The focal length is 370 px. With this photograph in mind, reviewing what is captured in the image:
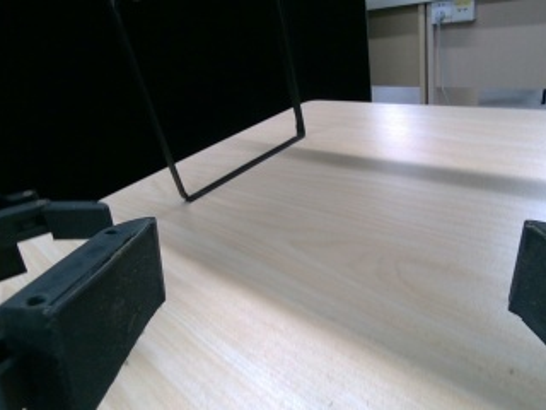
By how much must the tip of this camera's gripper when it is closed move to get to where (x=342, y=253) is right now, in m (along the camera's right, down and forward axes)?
(0.035, 0.030, 0.166)

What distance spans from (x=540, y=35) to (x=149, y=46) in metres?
1.364

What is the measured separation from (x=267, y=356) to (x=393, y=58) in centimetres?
176.8

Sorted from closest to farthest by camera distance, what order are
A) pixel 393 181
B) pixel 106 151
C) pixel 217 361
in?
pixel 217 361 < pixel 393 181 < pixel 106 151

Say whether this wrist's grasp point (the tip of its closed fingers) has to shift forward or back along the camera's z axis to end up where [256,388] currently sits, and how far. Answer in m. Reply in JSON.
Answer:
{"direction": "forward", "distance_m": 0.086}

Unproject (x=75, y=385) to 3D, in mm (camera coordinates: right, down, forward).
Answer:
(-33, 30, 64)

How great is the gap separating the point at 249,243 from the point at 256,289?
0.195 ft

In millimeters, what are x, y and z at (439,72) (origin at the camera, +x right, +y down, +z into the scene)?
(738, -587, 1591)

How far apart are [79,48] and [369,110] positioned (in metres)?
0.948

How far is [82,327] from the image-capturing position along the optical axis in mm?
66

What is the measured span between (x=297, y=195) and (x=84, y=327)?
31.4 centimetres

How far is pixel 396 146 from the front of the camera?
1.403 ft

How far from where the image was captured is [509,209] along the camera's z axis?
0.278m

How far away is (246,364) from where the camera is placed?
0.212 meters

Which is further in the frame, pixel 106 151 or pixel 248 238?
pixel 106 151

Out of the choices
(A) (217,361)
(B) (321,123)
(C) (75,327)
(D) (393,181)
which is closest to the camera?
(C) (75,327)

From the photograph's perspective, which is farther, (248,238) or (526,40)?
(526,40)

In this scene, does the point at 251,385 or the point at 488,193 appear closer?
the point at 251,385

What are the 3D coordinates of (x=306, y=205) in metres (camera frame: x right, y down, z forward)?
(0.032, 0.001, 0.352)

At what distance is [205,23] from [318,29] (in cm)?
40.8

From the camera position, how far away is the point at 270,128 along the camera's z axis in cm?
58.0

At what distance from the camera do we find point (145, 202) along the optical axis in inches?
17.27

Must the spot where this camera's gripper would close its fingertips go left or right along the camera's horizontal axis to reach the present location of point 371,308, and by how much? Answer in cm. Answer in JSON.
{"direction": "right", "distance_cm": 4.4}

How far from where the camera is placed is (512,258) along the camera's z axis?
232mm

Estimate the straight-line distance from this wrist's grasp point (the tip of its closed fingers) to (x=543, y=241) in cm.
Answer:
5.5

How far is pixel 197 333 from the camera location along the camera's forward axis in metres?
0.241

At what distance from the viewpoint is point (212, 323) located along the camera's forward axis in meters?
0.246
